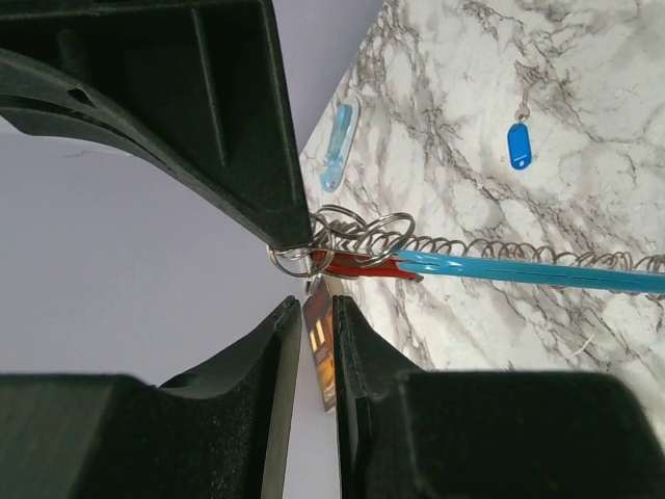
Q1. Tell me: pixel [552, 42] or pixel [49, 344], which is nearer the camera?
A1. It looks like pixel [552, 42] is nearer.

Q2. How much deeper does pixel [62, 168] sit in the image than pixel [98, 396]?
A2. Pixel [62, 168] sits 68.9 centimeters further back.

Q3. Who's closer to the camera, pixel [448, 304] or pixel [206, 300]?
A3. Pixel [448, 304] is in front.

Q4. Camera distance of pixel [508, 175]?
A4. Somewhere near 41.9 centimeters.

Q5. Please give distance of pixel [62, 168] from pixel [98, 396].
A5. I get 85.1 centimeters.

